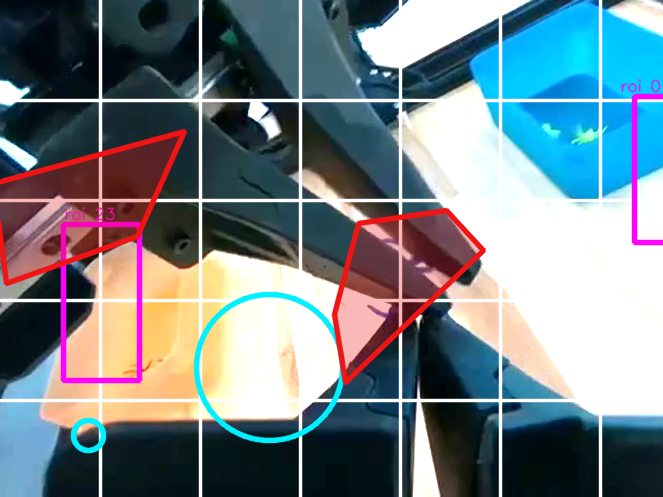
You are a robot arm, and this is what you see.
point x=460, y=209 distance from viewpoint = 40.0 centimetres
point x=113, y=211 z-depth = 9.8 centimetres
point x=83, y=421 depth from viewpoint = 37.6 centimetres
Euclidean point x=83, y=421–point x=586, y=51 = 56.4 centimetres
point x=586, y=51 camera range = 42.1 centimetres
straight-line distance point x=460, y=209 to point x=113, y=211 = 34.4 centimetres
